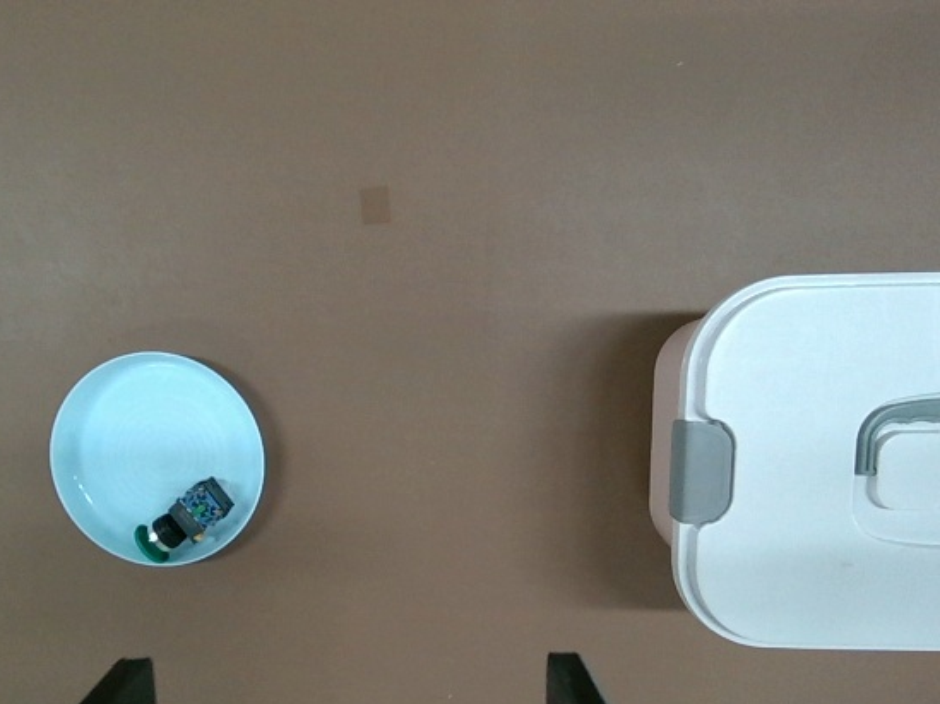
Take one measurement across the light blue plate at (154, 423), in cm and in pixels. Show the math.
True size ≈ 18.4 cm
Edges: (50, 459), (264, 459)
Size in the image = 264 - 50 = 214 px
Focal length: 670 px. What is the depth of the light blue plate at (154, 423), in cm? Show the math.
Depth = focal length × true size / size in the image = 670 × 18.4 / 214 = 57.6 cm
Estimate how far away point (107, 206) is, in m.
0.56
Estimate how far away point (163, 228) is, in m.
0.56
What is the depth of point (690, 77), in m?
0.53
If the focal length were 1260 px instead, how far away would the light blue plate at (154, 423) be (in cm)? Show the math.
Depth = focal length × true size / size in the image = 1260 × 18.4 / 214 = 108.3 cm
